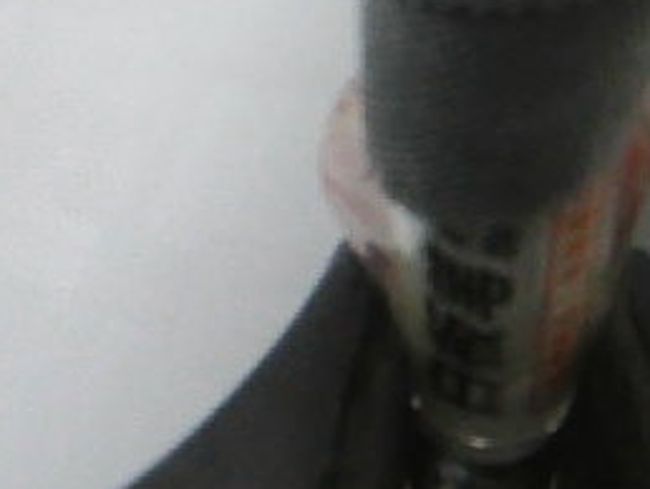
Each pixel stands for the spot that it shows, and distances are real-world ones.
distance between pixel (142, 155) and pixel (452, 470): 23.2 cm
farther from camera (pixel (452, 470) vs pixel (142, 155)): Pixel (142, 155)
lens-to-pixel (91, 248) distance: 33.6 cm
pixel (311, 437) depth (from camera): 8.6 cm
